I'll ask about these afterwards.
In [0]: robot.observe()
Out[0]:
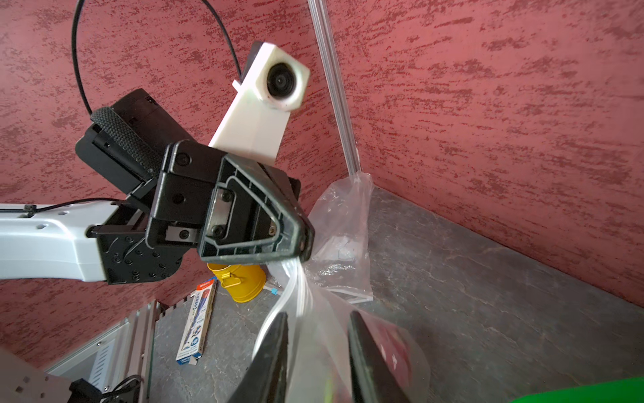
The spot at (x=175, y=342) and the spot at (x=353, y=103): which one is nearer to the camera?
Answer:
Going with the spot at (x=175, y=342).
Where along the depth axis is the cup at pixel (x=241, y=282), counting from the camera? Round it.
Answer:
51 centimetres.
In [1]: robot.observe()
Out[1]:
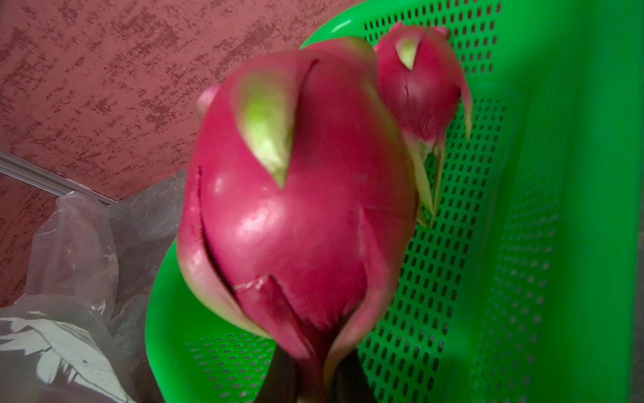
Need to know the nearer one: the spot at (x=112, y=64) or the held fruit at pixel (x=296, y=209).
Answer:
The held fruit at pixel (x=296, y=209), it seems.
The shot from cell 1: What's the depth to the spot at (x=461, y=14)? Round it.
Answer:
About 22 centimetres.
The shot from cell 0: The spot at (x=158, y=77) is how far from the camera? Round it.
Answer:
About 49 centimetres from the camera.
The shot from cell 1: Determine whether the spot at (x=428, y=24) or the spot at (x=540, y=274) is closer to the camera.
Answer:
Pretty sure it's the spot at (x=540, y=274).
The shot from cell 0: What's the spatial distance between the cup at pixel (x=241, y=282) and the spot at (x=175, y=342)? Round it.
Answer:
Best guess: 20 centimetres.
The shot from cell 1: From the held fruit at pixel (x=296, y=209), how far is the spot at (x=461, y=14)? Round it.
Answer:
It comes to 27 centimetres.
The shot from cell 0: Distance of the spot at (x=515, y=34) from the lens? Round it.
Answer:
Approximately 30 centimetres.
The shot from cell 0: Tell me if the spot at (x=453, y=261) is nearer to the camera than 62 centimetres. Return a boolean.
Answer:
true
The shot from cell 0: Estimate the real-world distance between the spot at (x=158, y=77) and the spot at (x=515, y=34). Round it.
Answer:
About 64 centimetres.
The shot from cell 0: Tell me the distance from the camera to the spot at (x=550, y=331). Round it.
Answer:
The depth is 33 centimetres.
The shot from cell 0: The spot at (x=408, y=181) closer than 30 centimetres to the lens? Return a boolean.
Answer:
false
